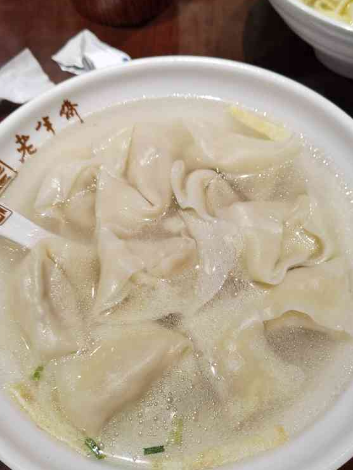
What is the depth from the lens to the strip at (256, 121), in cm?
25.1
